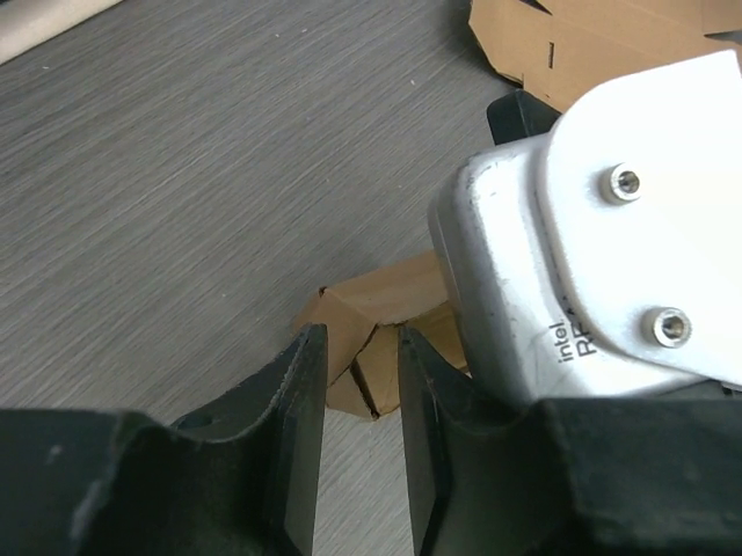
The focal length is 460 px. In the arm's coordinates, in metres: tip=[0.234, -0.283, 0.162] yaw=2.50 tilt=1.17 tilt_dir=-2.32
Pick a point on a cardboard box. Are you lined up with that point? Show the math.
Cardboard box: pixel (560, 46)
Spot straight below the gripper: (361, 336)
Offset right in the picture ~ 0.215 m
Offset up in the picture ~ 0.288 m
Picture right, in the arm's axes = (cos(yaw), sin(yaw)) = (cos(2.50), sin(2.50)) = (-0.801, 0.598)
Picture up, in the arm's axes = (-sin(yaw), cos(yaw)) = (-0.598, -0.801)
Move = offset right * picture right + offset up * picture up = 0.215 * (-0.801, 0.598) + 0.288 * (-0.598, -0.801) = (-0.344, -0.102) m
New position = tip + move = (0.234, -0.283) + (-0.344, -0.102) = (-0.110, -0.385) m
Length of the move = sqrt((-0.344)**2 + (-0.102)**2) = 0.359 m
Lined up (within 0.02 m)? 0.359 >= 0.02, so no
